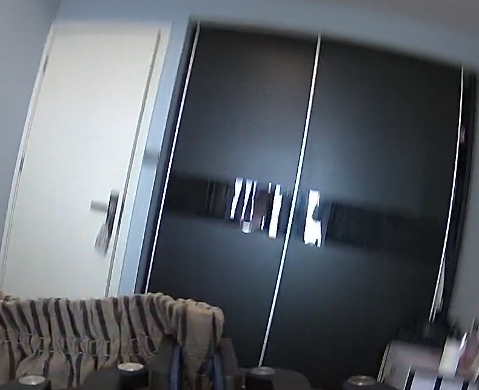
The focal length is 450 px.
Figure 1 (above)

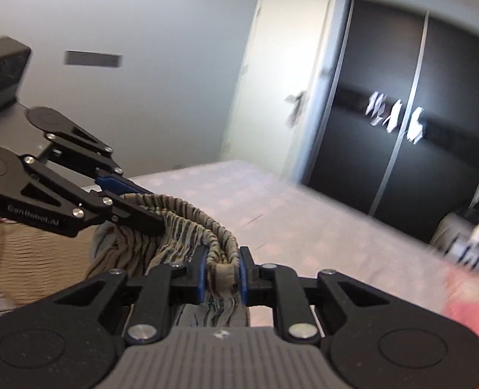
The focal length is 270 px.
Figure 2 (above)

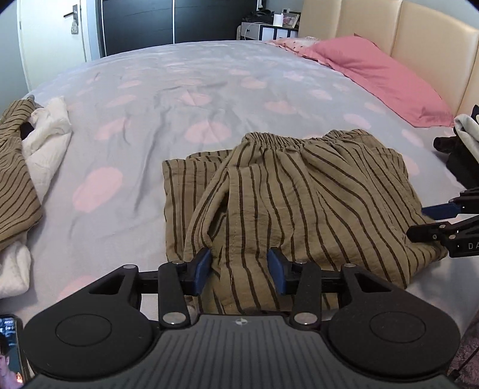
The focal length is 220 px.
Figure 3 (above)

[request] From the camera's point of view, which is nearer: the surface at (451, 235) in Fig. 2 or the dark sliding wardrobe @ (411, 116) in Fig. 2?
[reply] the surface at (451, 235) in Fig. 2
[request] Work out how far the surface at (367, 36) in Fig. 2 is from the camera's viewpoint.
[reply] 1.99 m
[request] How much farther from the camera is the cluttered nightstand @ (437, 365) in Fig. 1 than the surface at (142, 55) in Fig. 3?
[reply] 0.78 m
